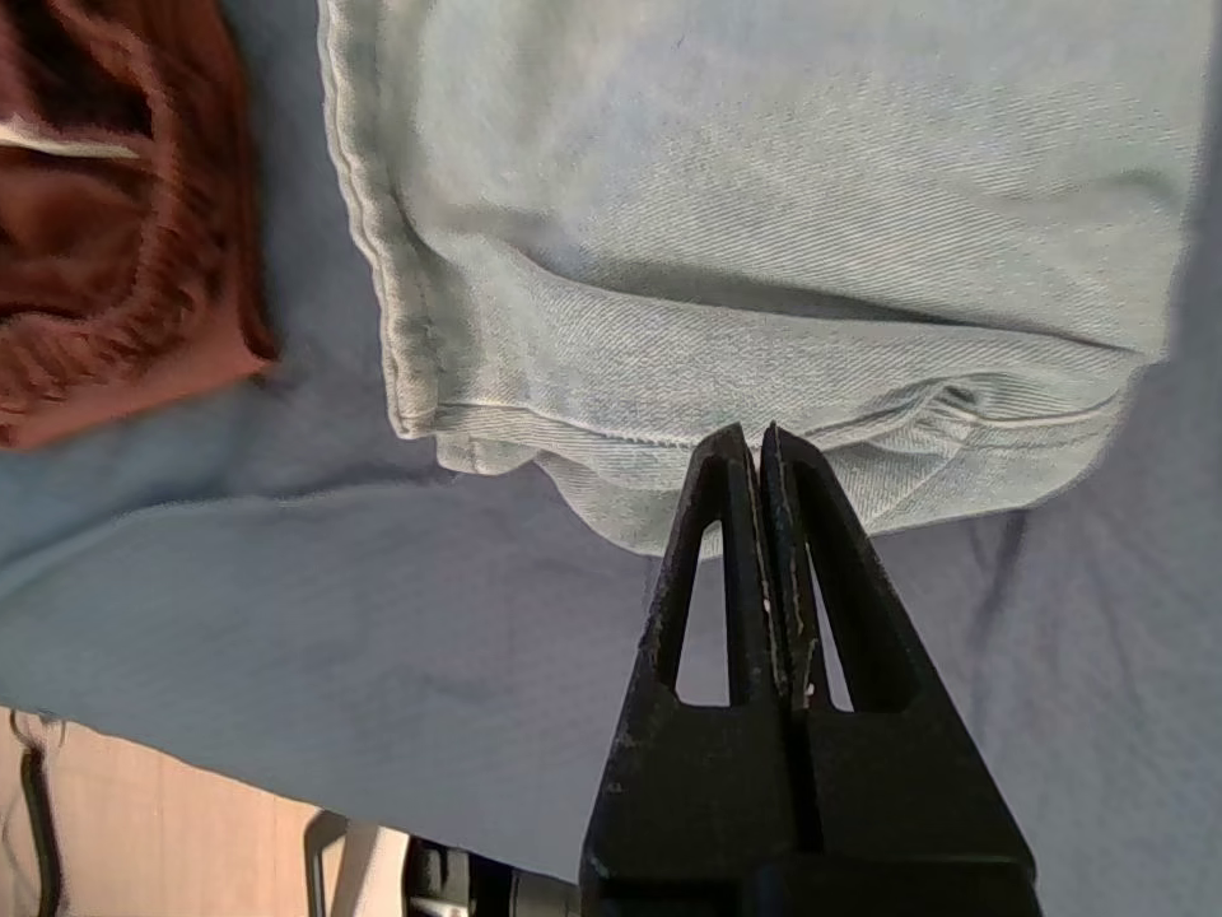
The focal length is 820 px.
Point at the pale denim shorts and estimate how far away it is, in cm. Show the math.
Pixel: (802, 214)
Opposite edges: (374, 276), (1172, 276)
Size in pixels = 1172 - 374 = 798 px
Real size ≈ 24.5 cm
Distance = focal length * real size / size in pixels = 820 * 24.5 / 798 = 25.2 cm
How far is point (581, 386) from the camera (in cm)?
25.6
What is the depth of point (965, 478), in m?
0.24
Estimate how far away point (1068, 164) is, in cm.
22.4
